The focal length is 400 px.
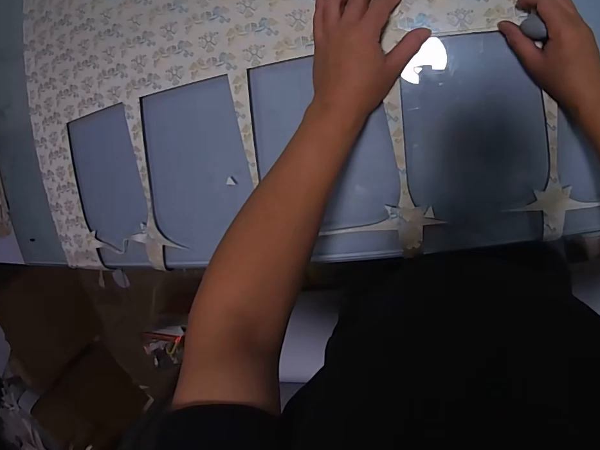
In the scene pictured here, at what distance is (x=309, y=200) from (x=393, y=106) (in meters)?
0.160

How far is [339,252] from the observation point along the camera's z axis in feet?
1.666

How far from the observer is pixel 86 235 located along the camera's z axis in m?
0.645

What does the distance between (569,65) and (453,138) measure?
15.6cm

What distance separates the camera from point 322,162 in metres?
0.368

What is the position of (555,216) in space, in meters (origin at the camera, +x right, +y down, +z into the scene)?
(0.300, -0.005, 0.399)

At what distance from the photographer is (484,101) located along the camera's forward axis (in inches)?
15.59

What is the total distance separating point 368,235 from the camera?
485mm

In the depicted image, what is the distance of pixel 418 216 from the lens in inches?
17.86

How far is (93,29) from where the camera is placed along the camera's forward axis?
50.8 cm

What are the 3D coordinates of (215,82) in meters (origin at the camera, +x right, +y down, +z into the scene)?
(-0.114, -0.178, 0.477)

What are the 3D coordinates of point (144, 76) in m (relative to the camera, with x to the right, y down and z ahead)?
(-0.232, -0.200, 0.507)

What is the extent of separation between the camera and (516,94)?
15.40 inches

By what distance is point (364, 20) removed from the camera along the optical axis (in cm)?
36.0

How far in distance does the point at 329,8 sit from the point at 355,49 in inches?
2.53
